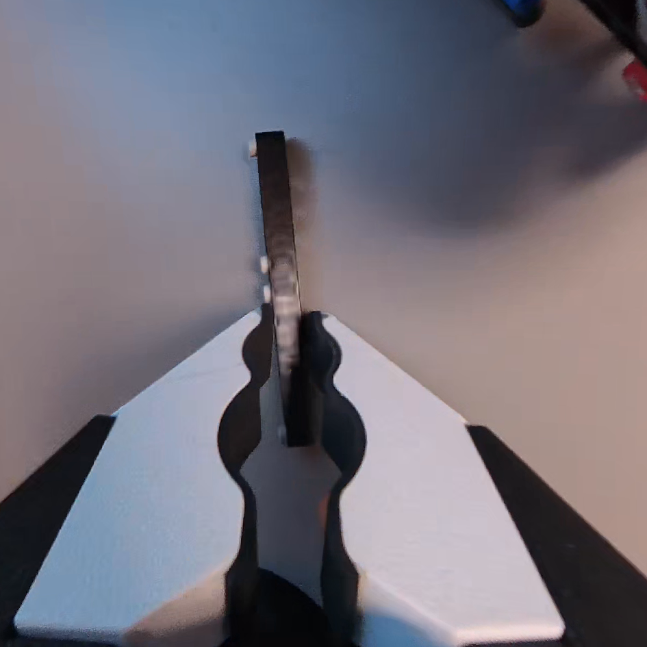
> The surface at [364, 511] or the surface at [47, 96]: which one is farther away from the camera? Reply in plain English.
The surface at [47, 96] is more distant.
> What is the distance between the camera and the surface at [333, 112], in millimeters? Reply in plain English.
Roughly 152 millimeters from the viewpoint.
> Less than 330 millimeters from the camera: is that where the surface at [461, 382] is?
Yep
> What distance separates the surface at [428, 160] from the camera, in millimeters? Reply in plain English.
Approximately 141 millimeters.
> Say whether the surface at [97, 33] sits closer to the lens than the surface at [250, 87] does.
Nope
